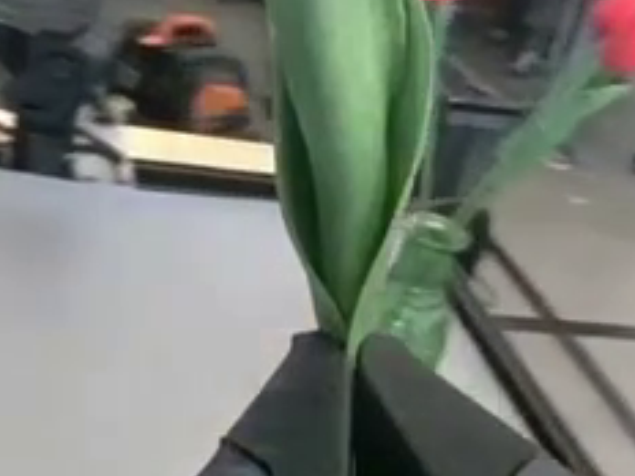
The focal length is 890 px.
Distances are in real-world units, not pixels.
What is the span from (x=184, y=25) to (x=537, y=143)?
1.588 m

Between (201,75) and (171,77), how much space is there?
7.0 centimetres

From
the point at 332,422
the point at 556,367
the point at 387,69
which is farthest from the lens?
the point at 556,367

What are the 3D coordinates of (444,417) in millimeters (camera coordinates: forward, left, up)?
(80, -11, -16)

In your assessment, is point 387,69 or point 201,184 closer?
point 387,69

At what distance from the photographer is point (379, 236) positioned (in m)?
0.105

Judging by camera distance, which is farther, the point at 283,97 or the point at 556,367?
the point at 556,367

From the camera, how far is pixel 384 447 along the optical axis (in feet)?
0.270

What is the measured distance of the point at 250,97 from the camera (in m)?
2.095

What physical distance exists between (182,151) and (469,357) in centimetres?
36.3

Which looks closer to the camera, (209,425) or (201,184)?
(209,425)

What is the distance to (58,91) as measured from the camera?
725mm

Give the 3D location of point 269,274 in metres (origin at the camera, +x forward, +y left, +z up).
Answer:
(0.759, 0.043, -0.031)

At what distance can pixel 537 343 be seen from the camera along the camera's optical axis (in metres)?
2.419

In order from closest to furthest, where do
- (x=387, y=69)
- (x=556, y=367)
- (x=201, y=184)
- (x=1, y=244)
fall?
(x=387, y=69), (x=1, y=244), (x=201, y=184), (x=556, y=367)

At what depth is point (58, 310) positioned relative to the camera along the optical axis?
0.636m

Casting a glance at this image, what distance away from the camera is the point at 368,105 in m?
0.103

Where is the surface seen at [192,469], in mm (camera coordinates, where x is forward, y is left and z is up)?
(544, 78, -142)

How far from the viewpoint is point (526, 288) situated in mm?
2656

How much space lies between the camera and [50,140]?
752 mm

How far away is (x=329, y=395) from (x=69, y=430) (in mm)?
494

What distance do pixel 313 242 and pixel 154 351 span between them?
541 millimetres

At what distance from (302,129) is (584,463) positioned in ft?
1.949
